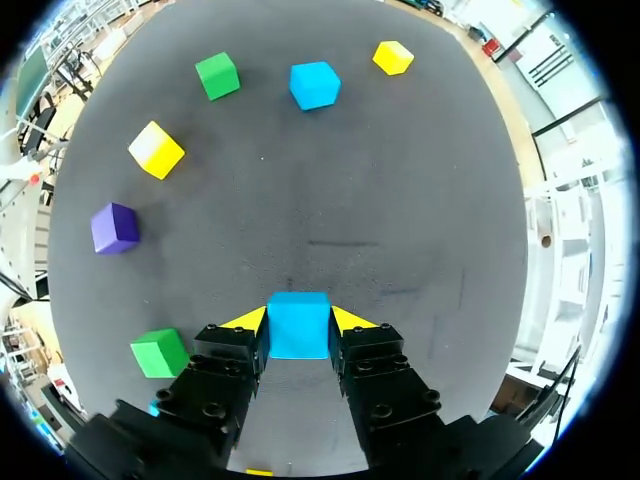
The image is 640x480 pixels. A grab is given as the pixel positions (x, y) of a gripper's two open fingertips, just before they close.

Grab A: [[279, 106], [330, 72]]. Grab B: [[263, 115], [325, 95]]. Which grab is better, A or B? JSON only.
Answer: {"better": "A", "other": "finger_hits_object"}

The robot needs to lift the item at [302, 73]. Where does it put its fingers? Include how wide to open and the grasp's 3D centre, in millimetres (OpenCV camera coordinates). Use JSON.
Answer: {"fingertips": [[271, 94], [350, 88]], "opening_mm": 71, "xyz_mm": [5, -124, 152]}

